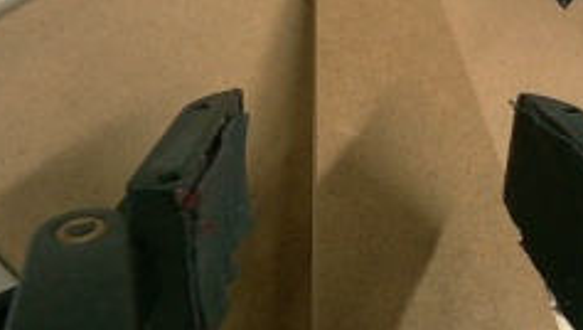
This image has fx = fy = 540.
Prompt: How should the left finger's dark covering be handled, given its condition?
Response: Avoid snagging its ragged, lifting edge, as it could peel away further.

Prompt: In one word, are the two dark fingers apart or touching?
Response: Apart

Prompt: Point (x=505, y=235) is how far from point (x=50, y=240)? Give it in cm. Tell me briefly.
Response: Somewhere around 7.9 centimeters.

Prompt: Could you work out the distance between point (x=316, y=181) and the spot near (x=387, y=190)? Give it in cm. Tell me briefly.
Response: Estimated: 1.4 centimeters.

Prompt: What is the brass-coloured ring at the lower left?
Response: It is a metal ring around a hole in a dark, rounded part of the gripper.

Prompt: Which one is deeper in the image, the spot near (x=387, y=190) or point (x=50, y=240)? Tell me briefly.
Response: The spot near (x=387, y=190) lies farther out.

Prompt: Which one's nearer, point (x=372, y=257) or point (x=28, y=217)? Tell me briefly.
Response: The closer one is point (x=372, y=257).

